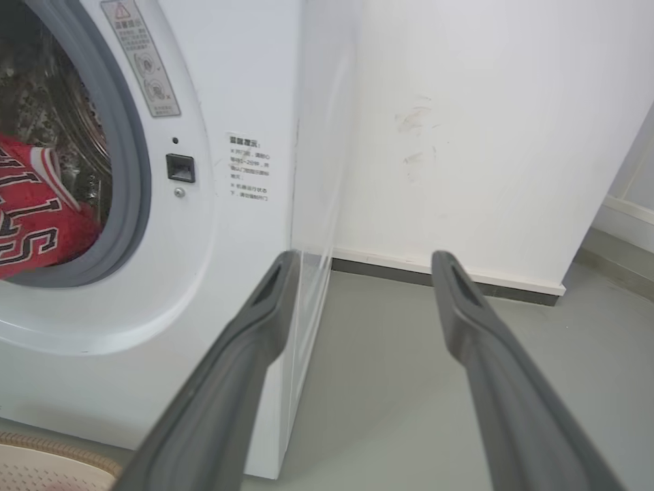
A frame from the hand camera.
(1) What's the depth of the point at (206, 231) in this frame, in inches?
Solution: 12.3in
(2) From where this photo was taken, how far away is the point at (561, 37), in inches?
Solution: 25.5in
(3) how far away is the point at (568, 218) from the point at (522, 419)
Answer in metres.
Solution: 0.984m
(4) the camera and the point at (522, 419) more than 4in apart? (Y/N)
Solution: N
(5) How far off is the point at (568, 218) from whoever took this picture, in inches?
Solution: 32.6in
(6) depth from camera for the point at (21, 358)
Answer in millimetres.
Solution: 437mm
